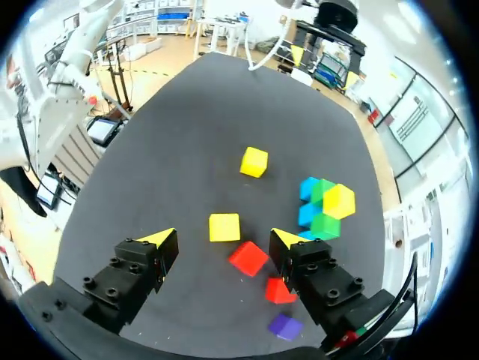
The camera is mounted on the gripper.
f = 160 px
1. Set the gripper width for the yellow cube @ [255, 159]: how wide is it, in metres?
I'd estimate 0.04 metres.
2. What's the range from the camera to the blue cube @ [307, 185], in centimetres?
Estimated at 23 centimetres.
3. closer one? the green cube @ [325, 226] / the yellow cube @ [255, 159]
The green cube.
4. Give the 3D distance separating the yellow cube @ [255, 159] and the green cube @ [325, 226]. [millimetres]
Best guess: 131 millimetres.
